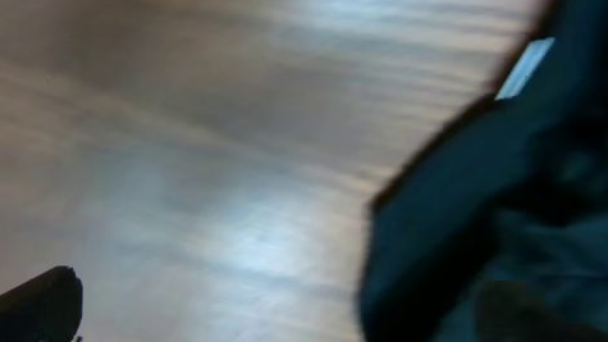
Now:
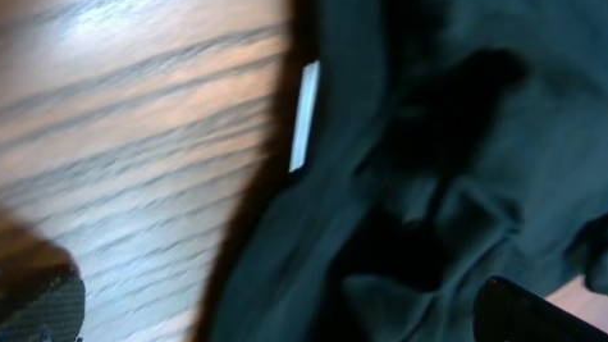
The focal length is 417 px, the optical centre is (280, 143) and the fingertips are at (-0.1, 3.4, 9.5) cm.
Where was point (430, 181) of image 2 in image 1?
[591, 157]
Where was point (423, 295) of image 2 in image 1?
[554, 229]
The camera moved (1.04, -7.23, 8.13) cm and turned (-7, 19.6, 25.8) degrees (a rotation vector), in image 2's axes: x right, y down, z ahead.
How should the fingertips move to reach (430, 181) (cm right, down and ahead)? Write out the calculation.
In image 1: (591, 157)
Lens distortion: small
With the camera's turn undone = (591, 157) rotated by (7, -19.6, -25.8) degrees = (385, 20)
Disparity in y = 20 − 181 = -161 px
Pixels from centre = 20 − 143 = -123 px
Depth = (focal length × move down − pixels from centre × move ahead) ÷ disparity = (417 × (-7.23) − (-123) × 8.13) ÷ (-161) = (-3014.91 − (-999.99)) ÷ (-161) = -2014.92 ÷ (-161) = 12.5 cm
Right of the camera = (x − centre x) × depth ÷ focal length = (430 − 280) × 12.5 ÷ 417 = 4.5 cm
Down from the camera = (y − centre y) × depth ÷ focal length = (181 − 143) × 12.5 ÷ 417 = 1.1 cm
Offset = (right, down, depth) − fingertips = (4.5, 1.1, 12.5) − (-0.1, 3.4, 9.5) = (4.6, -2.3, 3.0) cm
Between the fingers? no
